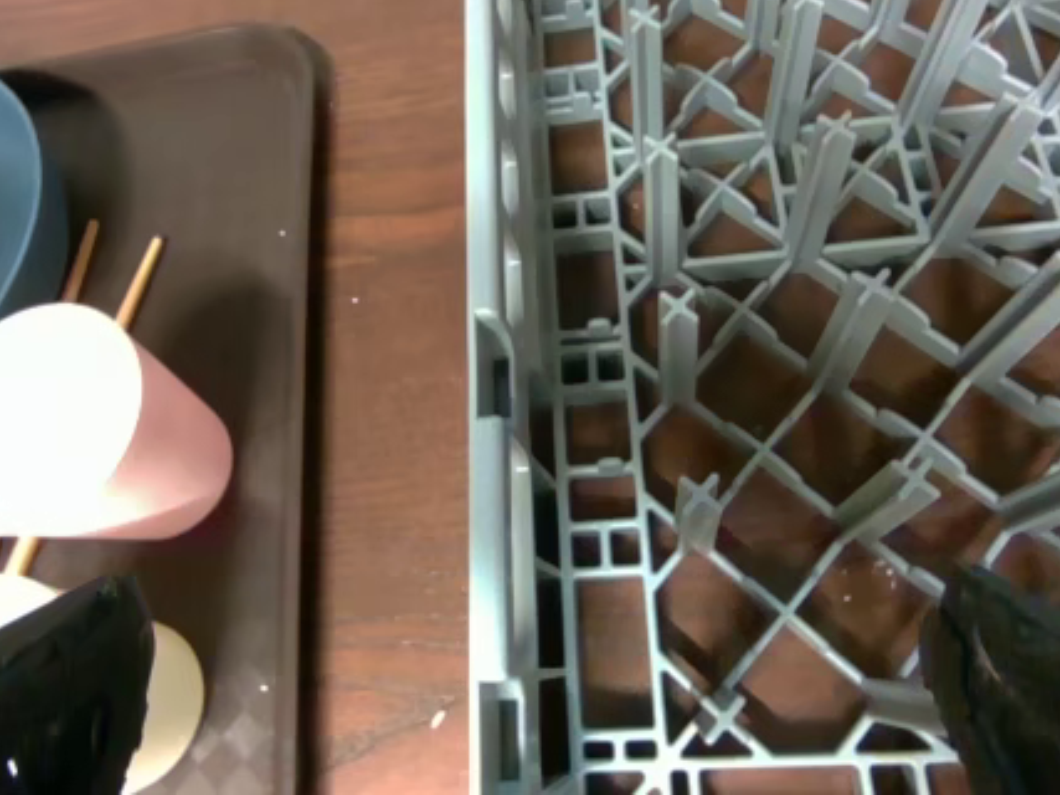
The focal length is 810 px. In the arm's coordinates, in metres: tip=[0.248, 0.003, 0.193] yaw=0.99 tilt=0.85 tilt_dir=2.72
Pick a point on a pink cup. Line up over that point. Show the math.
Pink cup: pixel (73, 438)
Where the gripper would land: (631, 676)
Error right in the picture ≈ -0.165 m
Error up in the picture ≈ 0.065 m
Picture right, in the arm's axes = (cos(yaw), sin(yaw)) = (cos(0.99), sin(0.99)) = (0.549, 0.836)
Picture up, in the arm's axes = (-sin(yaw), cos(yaw)) = (-0.836, 0.549)
Move = error right × picture right + error up × picture up = -0.165 × (0.549, 0.836) + 0.065 × (-0.836, 0.549) = (-0.145, -0.102) m
Goal = tip + move = (0.248, 0.003) + (-0.145, -0.102) = (0.103, -0.099) m
Length of the move = √((-0.145)² + (-0.102)²) = 0.177 m
Lined up already (within 0.02 m)? 0.177 ≥ 0.02, so no
